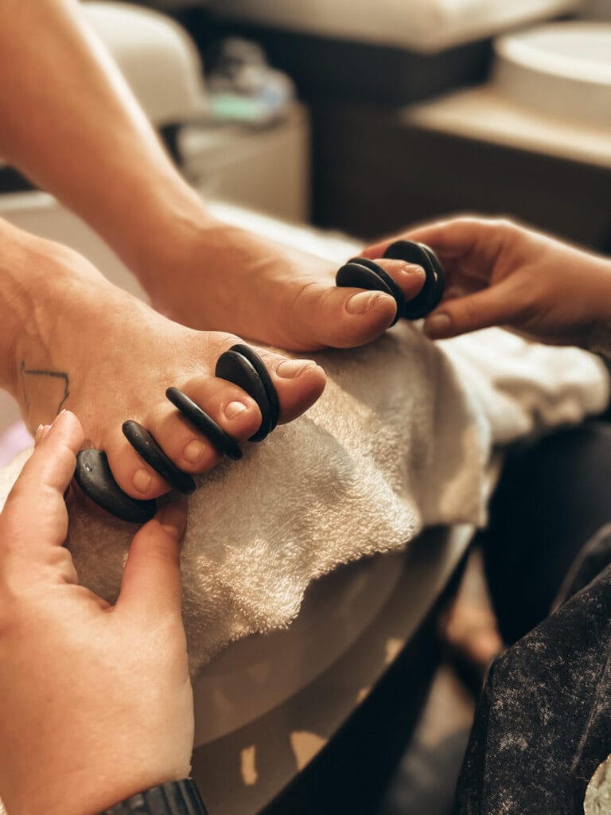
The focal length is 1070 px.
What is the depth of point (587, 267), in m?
0.512
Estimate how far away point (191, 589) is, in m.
0.426
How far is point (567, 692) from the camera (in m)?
0.415
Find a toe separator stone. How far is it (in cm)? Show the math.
Pixel: (109, 488)
Edges: (76, 458), (145, 522)
Size in the image = √((145 − 76)² + (522 − 458)²) = 94 px
True size ≈ 3.6 cm
Depth = focal length × true size ÷ size in the image = 1070 × 3.6 ÷ 94 = 41.0 cm
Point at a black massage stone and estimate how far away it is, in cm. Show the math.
Pixel: (248, 384)
Edges: (228, 350), (270, 430)
Size in the image = √((270 − 228)² + (430 − 350)²) = 90 px
True size ≈ 3.5 cm
Depth = focal length × true size ÷ size in the image = 1070 × 3.5 ÷ 90 = 41.6 cm
